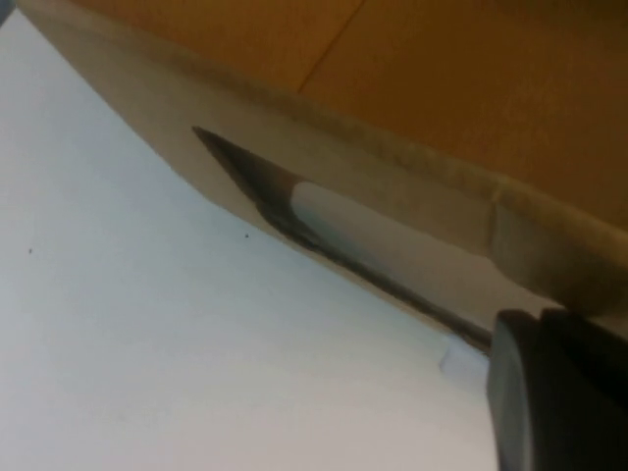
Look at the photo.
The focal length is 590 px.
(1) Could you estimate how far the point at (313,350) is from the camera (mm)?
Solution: 382 mm
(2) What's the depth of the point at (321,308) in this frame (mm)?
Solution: 394 mm
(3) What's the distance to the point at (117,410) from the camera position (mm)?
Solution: 393 mm
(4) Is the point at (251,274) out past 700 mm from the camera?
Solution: no
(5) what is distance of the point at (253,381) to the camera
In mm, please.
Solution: 382 mm
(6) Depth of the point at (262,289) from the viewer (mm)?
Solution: 409 mm
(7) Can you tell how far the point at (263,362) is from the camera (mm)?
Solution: 386 mm
